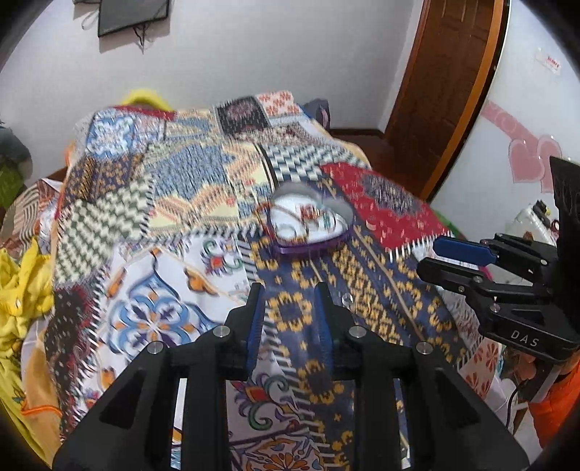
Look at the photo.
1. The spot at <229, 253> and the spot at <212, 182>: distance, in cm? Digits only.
10.7
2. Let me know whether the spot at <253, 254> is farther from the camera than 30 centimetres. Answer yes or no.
No.
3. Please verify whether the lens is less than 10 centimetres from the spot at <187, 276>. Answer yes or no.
No.
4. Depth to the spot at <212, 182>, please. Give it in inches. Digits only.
11.0
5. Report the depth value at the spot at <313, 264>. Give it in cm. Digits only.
23.7
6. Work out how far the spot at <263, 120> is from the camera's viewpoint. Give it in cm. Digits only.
61.0
